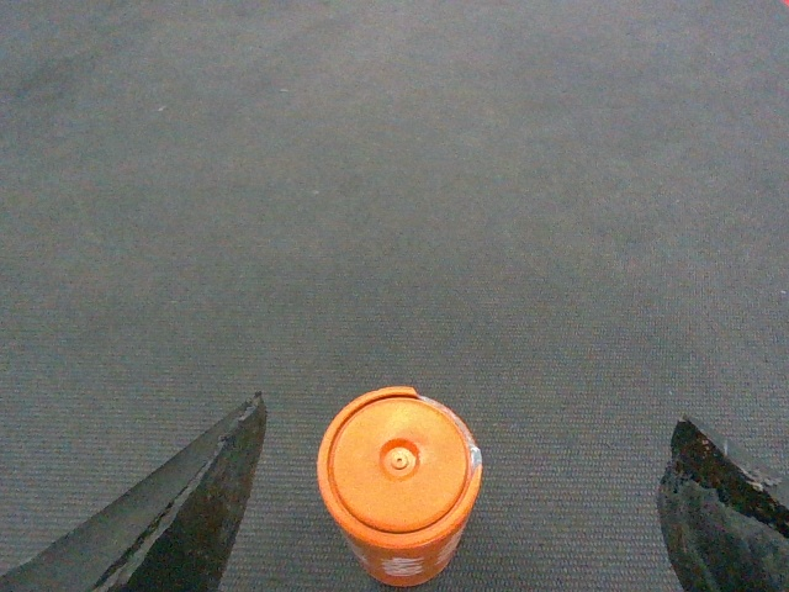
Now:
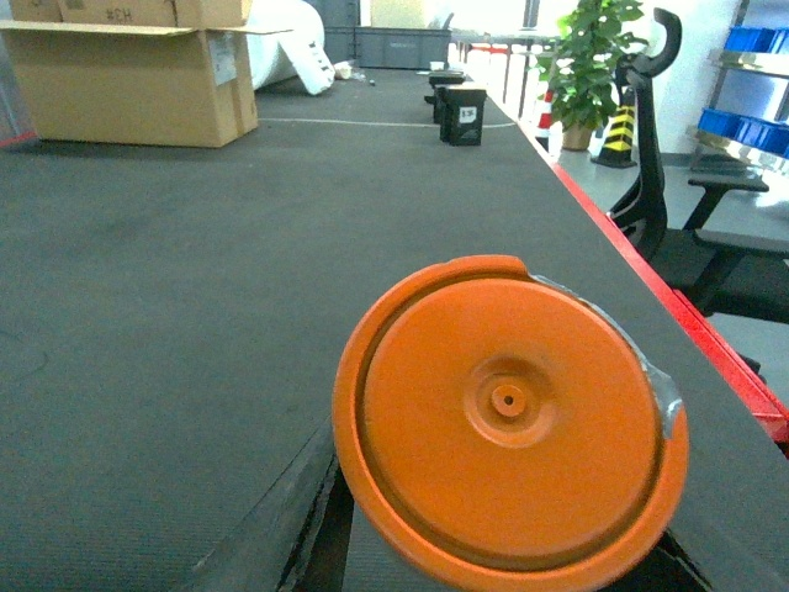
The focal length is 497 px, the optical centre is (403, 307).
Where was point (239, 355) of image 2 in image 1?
[291, 368]
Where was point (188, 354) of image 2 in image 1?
[192, 367]
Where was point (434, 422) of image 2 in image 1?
moved
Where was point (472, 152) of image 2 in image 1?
out of view
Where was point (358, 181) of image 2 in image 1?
out of view
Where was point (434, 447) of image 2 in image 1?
moved
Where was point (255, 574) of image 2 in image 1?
on the gripper
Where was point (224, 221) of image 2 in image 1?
[218, 60]
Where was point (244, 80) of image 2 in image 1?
out of view
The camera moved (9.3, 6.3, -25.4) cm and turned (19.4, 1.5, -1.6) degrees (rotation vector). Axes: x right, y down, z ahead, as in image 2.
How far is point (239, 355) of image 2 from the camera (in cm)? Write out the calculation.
In image 1: (291, 368)
Lens distortion: small
Corrected for the turn = (291, 368) rotated by (-19.4, -1.5, 1.6) degrees = (260, 551)
Disparity in y = 551 - 355 = 196 px
Pixels from centre = 551 - 307 = 244 px
Depth = (focal length * move down - pixels from centre * move ahead) / disparity = (497 * 6.3 - 244 * (-25.4)) / 196 = (3131.1 - (-6197.6)) / 196 = 9328.7 / 196 = 47.6 cm
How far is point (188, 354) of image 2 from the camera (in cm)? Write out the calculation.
In image 1: (192, 367)
Lens distortion: small
Corrected for the turn = (192, 367) rotated by (-19.4, -1.5, 1.6) degrees = (149, 547)
Disparity in y = 547 - 354 = 193 px
Pixels from centre = 547 - 307 = 240 px
Depth = (focal length * move down - pixels from centre * move ahead) / disparity = (497 * 6.3 - 240 * (-25.4)) / 193 = (3131.1 - (-6096)) / 193 = 9227.1 / 193 = 47.8 cm
